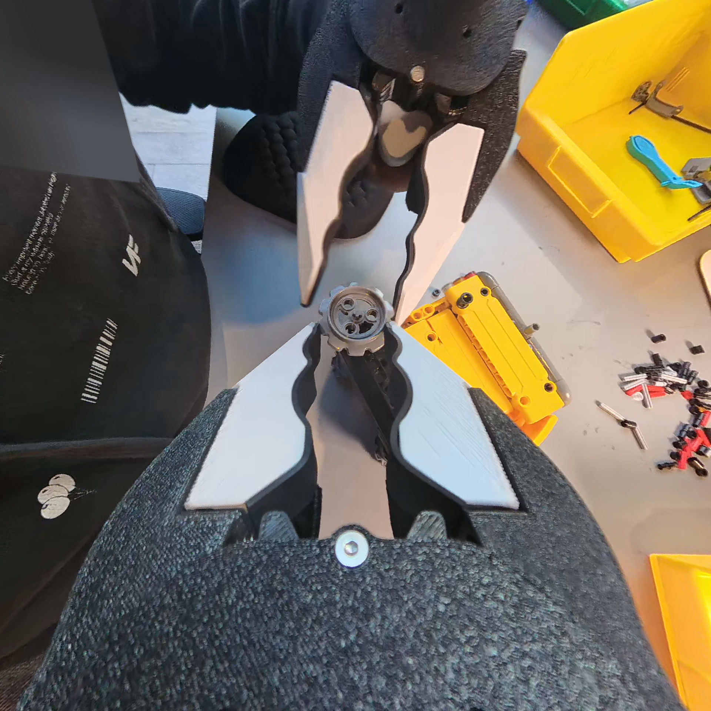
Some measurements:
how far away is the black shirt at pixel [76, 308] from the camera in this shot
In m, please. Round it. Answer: 0.17 metres
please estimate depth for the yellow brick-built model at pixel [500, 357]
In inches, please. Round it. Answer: 7 inches
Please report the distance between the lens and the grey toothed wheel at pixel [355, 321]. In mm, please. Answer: 153 millimetres
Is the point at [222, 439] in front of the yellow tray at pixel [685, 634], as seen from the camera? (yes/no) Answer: yes
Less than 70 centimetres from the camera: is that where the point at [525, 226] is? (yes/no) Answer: yes
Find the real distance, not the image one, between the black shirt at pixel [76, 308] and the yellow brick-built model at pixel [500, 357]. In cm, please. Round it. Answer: 24 centimetres
